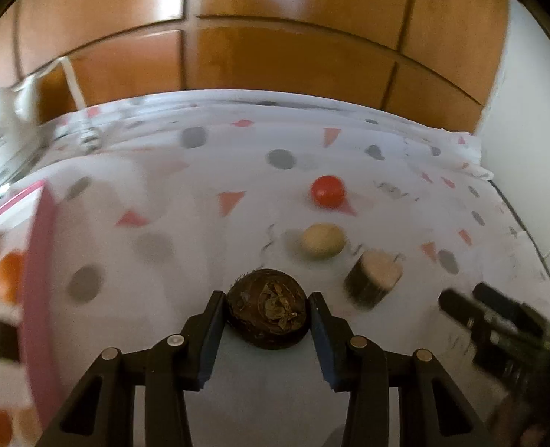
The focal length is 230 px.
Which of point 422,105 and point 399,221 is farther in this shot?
point 422,105

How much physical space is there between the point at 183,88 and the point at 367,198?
34.2 centimetres

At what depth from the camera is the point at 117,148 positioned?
20.4 cm

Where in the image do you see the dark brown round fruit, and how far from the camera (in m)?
[268, 309], 0.095 m

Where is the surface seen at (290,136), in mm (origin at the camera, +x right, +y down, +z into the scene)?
(18, -102, 251)

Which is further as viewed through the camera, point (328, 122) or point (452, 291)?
point (328, 122)

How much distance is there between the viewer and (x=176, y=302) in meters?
0.117

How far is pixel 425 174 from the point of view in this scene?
285 millimetres

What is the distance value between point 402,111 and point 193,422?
1.902 feet

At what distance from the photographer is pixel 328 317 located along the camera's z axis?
9.2cm

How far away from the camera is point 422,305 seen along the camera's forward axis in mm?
139

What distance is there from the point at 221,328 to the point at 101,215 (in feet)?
0.463

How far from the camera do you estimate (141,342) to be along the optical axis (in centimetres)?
9.6

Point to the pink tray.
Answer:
(40, 275)

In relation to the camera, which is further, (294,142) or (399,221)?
(294,142)

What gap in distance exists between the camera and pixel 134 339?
96 millimetres

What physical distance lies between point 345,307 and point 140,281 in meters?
0.131

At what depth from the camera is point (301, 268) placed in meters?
0.150

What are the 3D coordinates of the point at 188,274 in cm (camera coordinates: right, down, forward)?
(-5.4, 3.2, 13.2)
